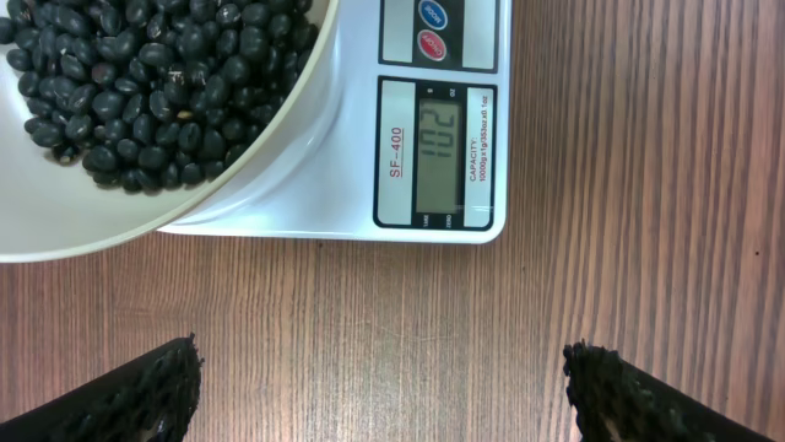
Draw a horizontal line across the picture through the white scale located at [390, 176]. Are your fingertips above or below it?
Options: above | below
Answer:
below
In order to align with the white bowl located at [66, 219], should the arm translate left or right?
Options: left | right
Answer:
left
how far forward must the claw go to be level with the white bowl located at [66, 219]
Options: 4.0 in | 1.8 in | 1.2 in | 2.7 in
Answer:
1.8 in
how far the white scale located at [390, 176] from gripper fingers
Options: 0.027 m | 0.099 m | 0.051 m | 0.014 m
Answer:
0.099 m
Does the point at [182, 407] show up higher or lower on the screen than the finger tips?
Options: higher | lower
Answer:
lower
